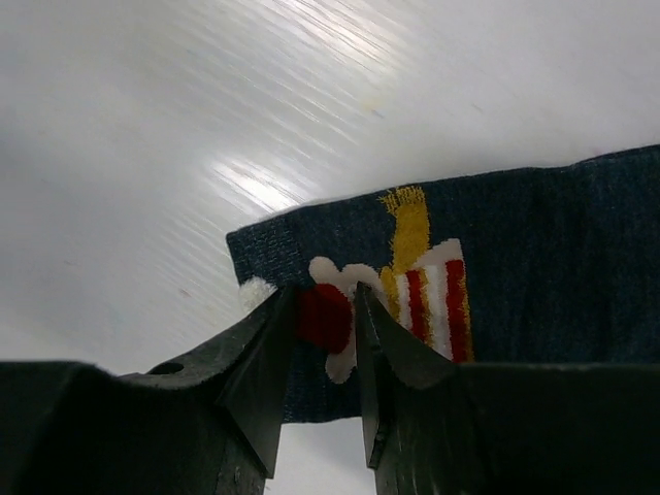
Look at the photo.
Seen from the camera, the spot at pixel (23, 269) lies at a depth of 181 mm.
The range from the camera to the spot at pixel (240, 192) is 153 mm.
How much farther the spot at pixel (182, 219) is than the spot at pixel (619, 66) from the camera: 40 mm.
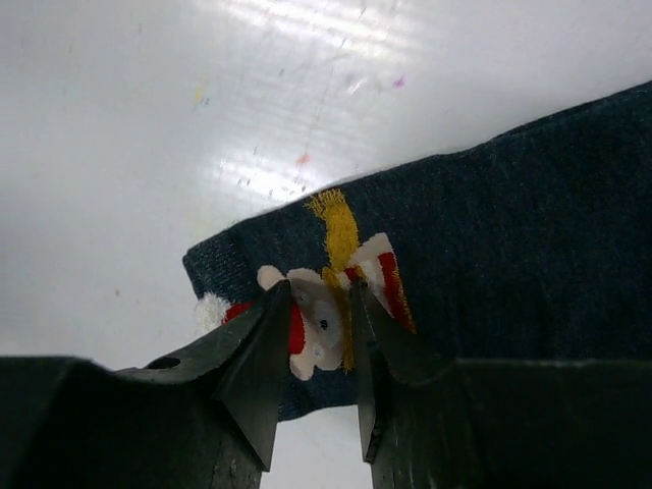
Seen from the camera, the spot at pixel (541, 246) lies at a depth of 121 mm.
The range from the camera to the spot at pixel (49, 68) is 165 mm.
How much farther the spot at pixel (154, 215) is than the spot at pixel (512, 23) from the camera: 58 mm.
